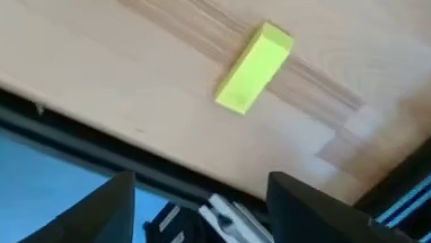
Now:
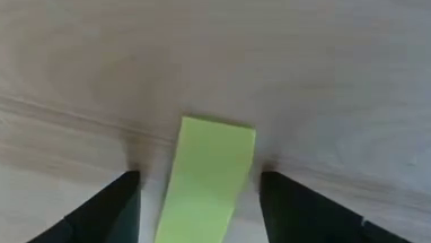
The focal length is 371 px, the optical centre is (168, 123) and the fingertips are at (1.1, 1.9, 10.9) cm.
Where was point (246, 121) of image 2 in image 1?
[291, 33]
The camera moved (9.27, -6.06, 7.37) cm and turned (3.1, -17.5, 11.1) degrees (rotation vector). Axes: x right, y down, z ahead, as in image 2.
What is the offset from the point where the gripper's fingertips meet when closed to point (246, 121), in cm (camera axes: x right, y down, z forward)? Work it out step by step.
Same point in image 1: (291, 33)
Lens distortion: small
Without the rotation = (291, 33) rotated by (-3.1, 17.5, -11.1) degrees = (410, 4)
Shift in x = 410 - 246 = 164 px
Pixels from centre = 410 - 168 = 242 px
Depth = (focal length * move right - pixels from centre * move ahead) / shift = (371 * 9.27 - 242 * 7.37) / 164 = (3439.17 - 1783.54) / 164 = 1655.63 / 164 = 10.1 cm
Right of the camera = (x - centre x) * depth / focal length = (246 - 168) * 10.1 / 371 = 2.1 cm
Down from the camera = (y - centre y) * depth / focal length = (121 - 123) * 10.1 / 371 = -0.1 cm
From the fingertips = (right, down, depth) - fingertips = (2.1, -0.1, 10.1) - (1.1, 1.9, 10.9) = (1.0, -2.0, -0.8) cm
Is that point where the fingertips would close? no
